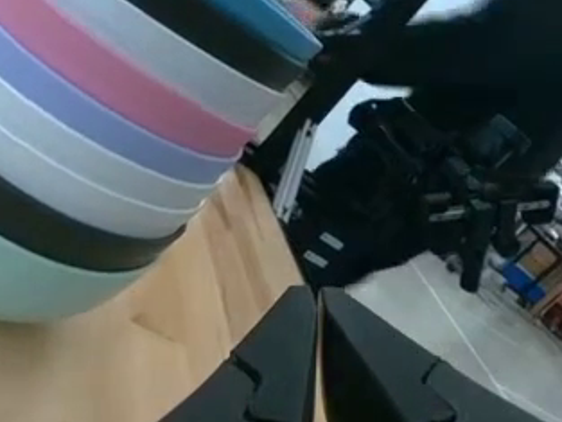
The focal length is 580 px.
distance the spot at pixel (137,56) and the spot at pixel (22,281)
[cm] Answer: 9
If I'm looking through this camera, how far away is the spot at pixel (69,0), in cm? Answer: 18
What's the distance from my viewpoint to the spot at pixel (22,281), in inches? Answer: 8
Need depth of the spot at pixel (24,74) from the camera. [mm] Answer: 186
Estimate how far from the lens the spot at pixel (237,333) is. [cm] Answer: 37
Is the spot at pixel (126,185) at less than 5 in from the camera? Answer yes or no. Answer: no
